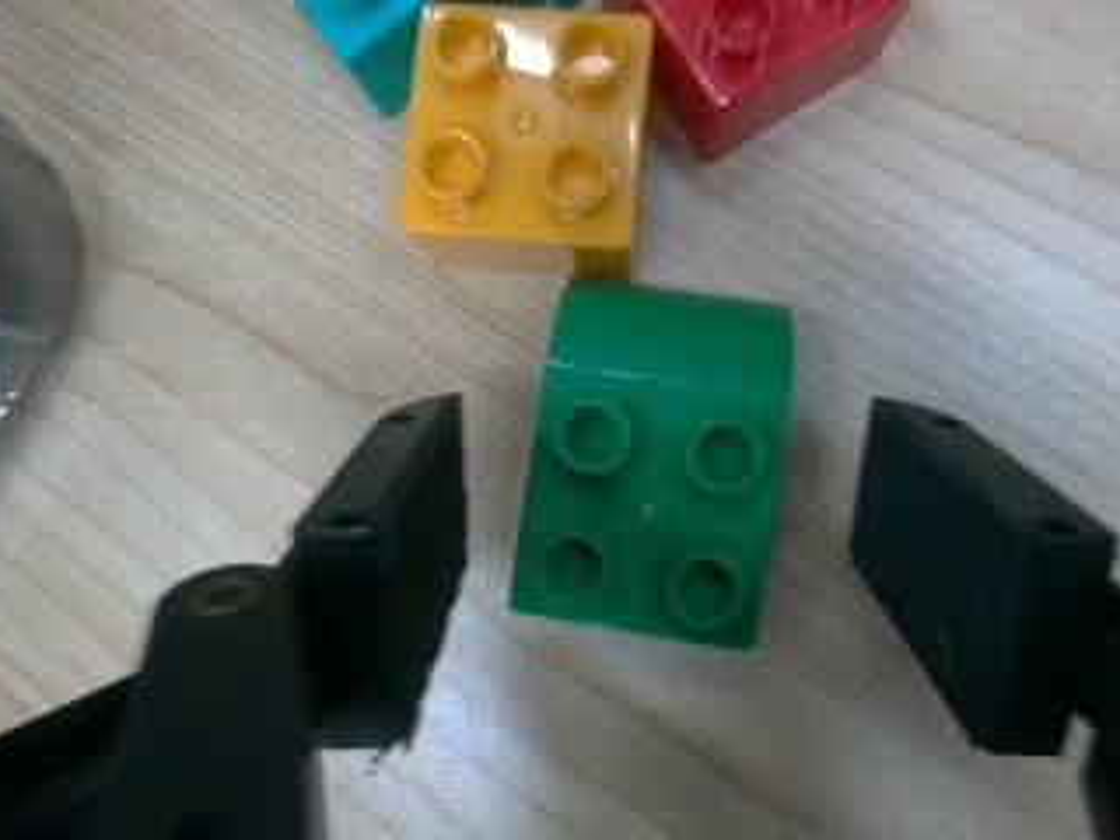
1. How far off is the green brick at (666, 383) from whoever took this picture in meters? Roughly is fine. Reply in plain English.
Roughly 0.10 m.
2. Quick check: width of the green brick at (666, 383) in meters? Roughly is fine. Reply in plain English.
I'd estimate 0.03 m.
3. how long is the green brick at (666, 383)
Give it in meters. Roughly is fine. Reply in plain English.
0.05 m end to end.
